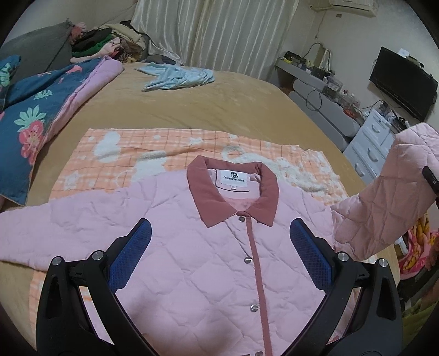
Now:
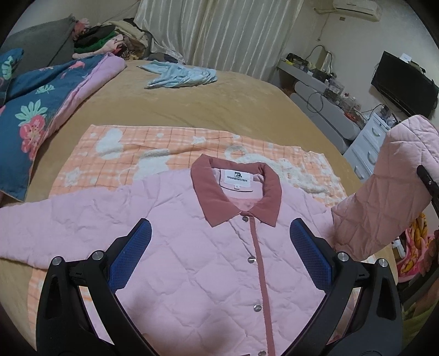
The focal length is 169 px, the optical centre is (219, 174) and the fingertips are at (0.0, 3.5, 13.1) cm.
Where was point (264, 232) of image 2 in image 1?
[261, 232]
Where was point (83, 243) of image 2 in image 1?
[82, 244]
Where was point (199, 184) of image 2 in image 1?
[195, 185]
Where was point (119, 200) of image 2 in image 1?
[116, 202]
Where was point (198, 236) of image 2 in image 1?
[194, 236]
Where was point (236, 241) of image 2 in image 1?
[232, 241]
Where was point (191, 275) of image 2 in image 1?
[187, 276]
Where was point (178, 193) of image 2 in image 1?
[174, 194]
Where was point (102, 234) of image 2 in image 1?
[99, 235]
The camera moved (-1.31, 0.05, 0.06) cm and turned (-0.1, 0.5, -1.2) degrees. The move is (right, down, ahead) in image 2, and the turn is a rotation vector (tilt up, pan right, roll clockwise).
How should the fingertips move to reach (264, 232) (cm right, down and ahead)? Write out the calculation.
Match in image 1: (261, 232)
Lens distortion: small
With the camera's turn undone = (261, 232) rotated by (0.1, -0.5, 1.2) degrees = (258, 232)
Parallax in x = 258 − 264 = -6 px, too small to triangulate
Estimated depth ≈ 34.3 cm
Right of the camera ≈ 9.8 cm
Down from the camera ≈ 12.6 cm
From the fingertips = (right, down, depth) − fingertips = (9.8, 12.6, 34.3) − (0.0, 3.5, 13.1) = (9.8, 9.1, 21.2) cm
Between the fingers? no
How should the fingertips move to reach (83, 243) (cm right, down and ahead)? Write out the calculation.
Match in image 1: (82, 244)
Lens distortion: too large to triangulate
Estimated depth ≈ 20.6 cm
Right of the camera ≈ -23.8 cm
Down from the camera ≈ 12.1 cm
From the fingertips = (right, down, depth) − fingertips = (-23.8, 12.1, 20.6) − (0.0, 3.5, 13.1) = (-23.8, 8.6, 7.5) cm
Between the fingers? no
